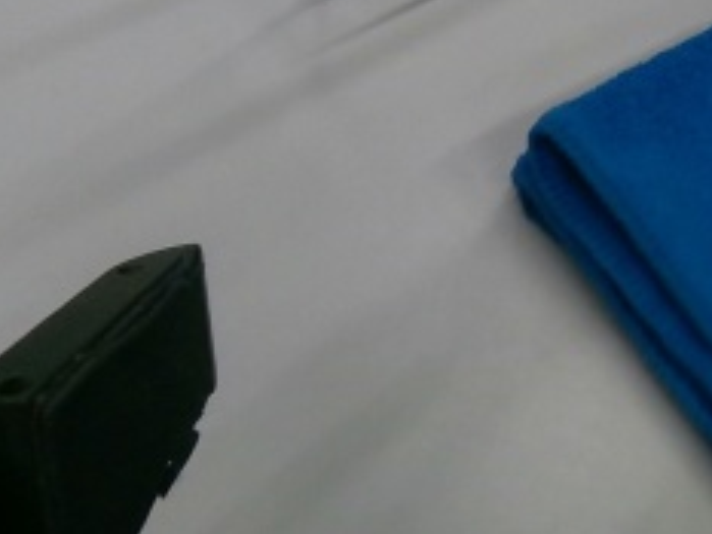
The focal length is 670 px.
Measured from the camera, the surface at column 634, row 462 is 158 mm away.
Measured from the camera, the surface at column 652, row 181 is 178 mm away.
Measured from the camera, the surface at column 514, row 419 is 164 mm away.
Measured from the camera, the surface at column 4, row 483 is 66 mm away.
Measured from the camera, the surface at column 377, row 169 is 199 mm away.
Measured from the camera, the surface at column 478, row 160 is 201 mm away.
